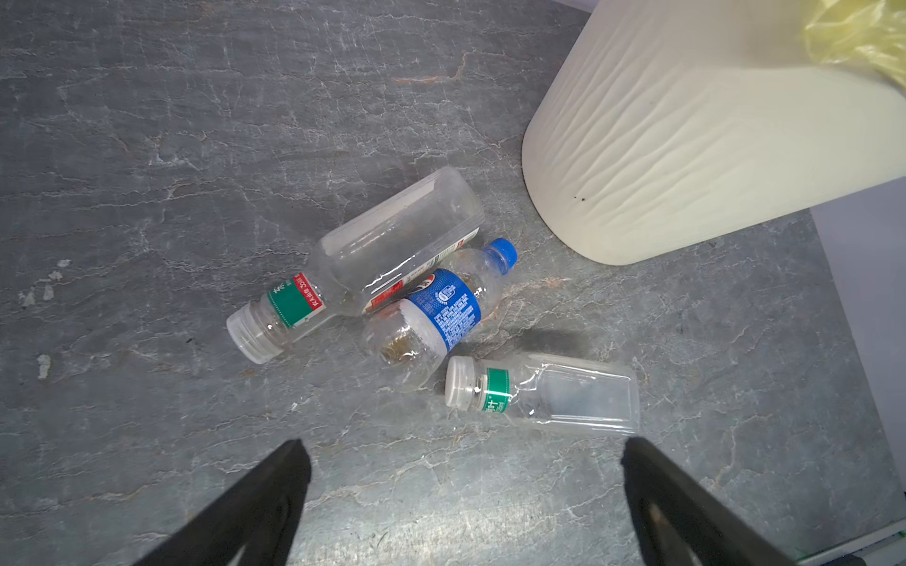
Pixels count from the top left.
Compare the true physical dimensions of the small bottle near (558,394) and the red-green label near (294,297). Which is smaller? red-green label
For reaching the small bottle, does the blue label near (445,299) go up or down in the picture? down
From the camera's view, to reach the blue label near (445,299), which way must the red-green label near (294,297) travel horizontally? right
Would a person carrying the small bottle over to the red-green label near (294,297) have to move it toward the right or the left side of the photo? left
